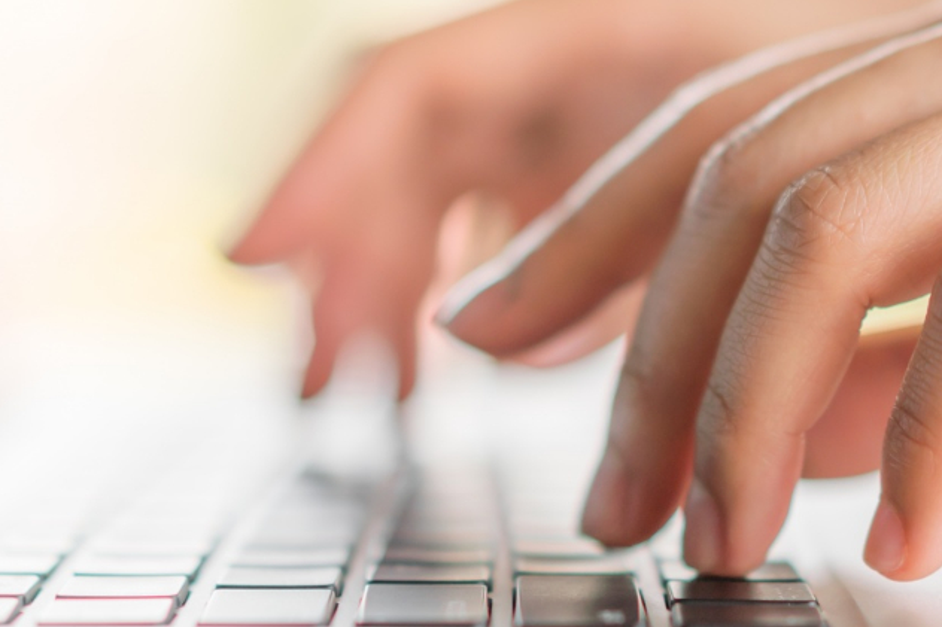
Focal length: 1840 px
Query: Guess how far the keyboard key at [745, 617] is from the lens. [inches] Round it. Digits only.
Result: 9
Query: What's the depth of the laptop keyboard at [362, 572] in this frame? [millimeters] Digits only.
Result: 236
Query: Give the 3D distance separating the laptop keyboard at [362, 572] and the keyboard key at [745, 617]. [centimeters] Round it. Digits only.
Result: 5
